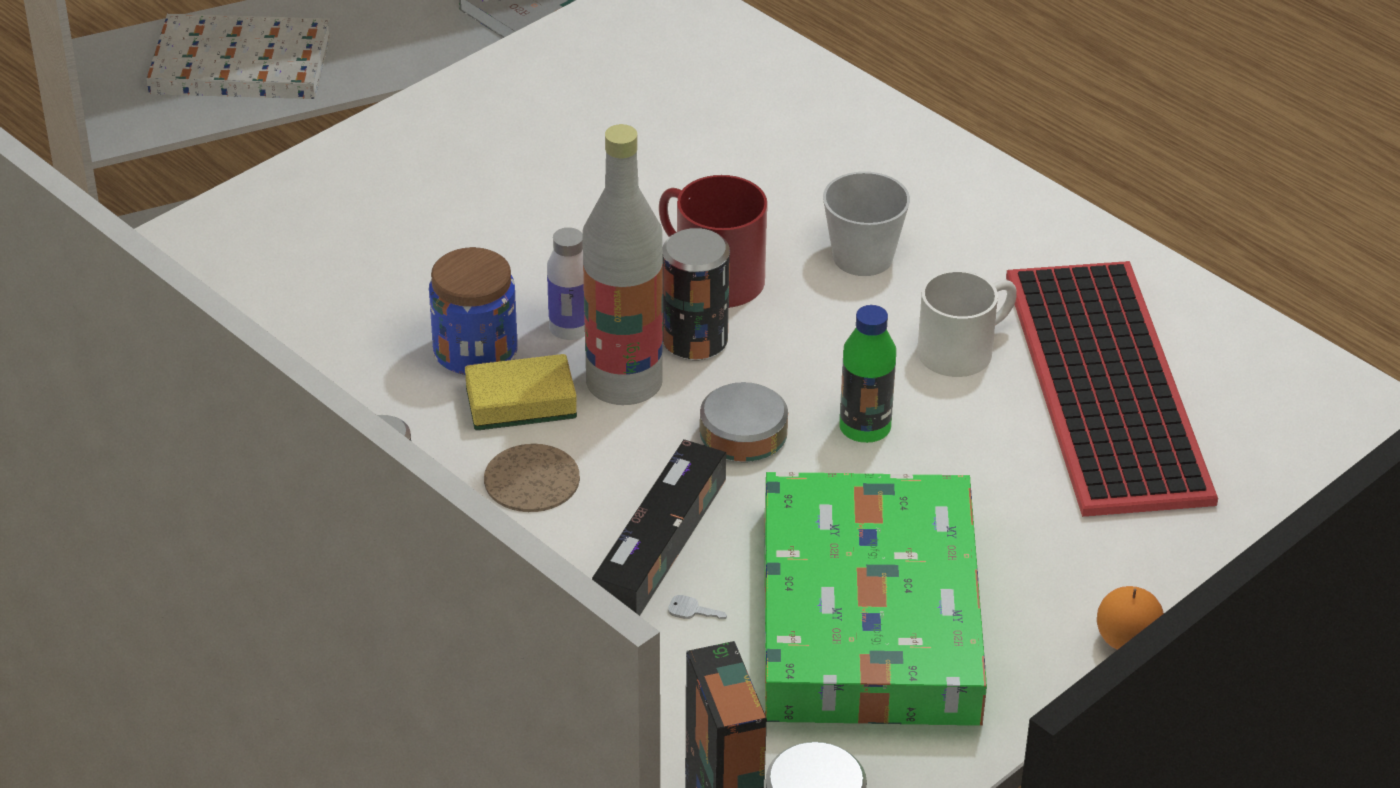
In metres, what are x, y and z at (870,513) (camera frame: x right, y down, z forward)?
(0.156, 0.109, 2.608)

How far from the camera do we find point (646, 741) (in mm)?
1952

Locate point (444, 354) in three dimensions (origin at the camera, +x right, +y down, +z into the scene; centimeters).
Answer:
(-25.2, -3.9, 281.3)

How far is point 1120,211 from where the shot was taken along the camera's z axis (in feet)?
13.608

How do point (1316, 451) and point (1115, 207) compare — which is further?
point (1115, 207)

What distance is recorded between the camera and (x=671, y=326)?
282.4 centimetres

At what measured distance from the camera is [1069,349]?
111.66 inches

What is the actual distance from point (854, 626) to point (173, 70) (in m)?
1.662

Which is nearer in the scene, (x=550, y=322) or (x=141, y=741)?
(x=141, y=741)

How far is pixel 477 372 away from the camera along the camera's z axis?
2.783m

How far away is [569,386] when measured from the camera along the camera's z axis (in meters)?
2.768

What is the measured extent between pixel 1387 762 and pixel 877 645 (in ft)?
1.456

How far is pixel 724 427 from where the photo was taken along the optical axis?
8.919 ft

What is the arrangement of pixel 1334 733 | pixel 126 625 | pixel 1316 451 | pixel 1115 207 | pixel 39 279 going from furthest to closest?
pixel 1115 207, pixel 1316 451, pixel 126 625, pixel 39 279, pixel 1334 733

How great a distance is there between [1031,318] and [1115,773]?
3.330ft

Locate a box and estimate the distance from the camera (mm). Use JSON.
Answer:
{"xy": [662, 524], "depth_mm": 2613}

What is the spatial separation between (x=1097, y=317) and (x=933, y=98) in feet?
5.014

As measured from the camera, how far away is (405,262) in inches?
116.45
